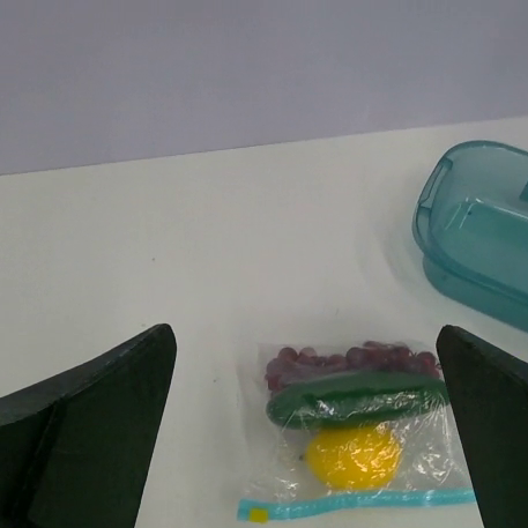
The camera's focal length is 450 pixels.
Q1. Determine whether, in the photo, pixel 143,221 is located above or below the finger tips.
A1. above

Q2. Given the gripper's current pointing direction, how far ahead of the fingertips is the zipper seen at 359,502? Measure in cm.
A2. 3.0 cm

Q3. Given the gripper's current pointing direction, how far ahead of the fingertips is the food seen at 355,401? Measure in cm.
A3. 8.6 cm

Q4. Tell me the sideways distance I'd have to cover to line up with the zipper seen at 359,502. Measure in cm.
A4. 4.2 cm to the right

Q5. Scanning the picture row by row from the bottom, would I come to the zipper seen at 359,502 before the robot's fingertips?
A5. yes

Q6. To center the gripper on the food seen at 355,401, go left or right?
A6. right

